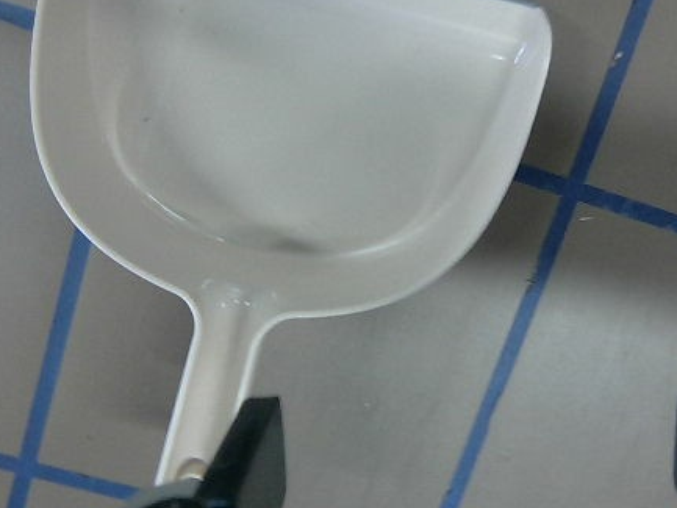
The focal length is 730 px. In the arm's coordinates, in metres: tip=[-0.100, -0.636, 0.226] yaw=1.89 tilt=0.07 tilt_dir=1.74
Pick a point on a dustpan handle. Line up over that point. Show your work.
Dustpan handle: at (232, 324)
Going straight down, the gripper lands at: (426, 211)
Error right in the image ≈ -0.093 m
Error up in the image ≈ -0.038 m
Image right, in the arm's axes = (cos(yaw), sin(yaw)) = (cos(1.89), sin(1.89)) = (-0.314, 0.949)
Image up, in the arm's axes = (-sin(yaw), cos(yaw)) = (-0.949, -0.314)
Move = error right × image right + error up × image up = -0.093 × (-0.314, 0.949) + (-0.038) × (-0.949, -0.314) = (0.065, -0.076) m
New position = tip + move = (-0.100, -0.636) + (0.065, -0.076) = (-0.035, -0.712) m
Distance to move = √(0.065² + (-0.076)²) = 0.100 m
Lined up already (within 0.02 m)? 0.100 ≥ 0.02, so no
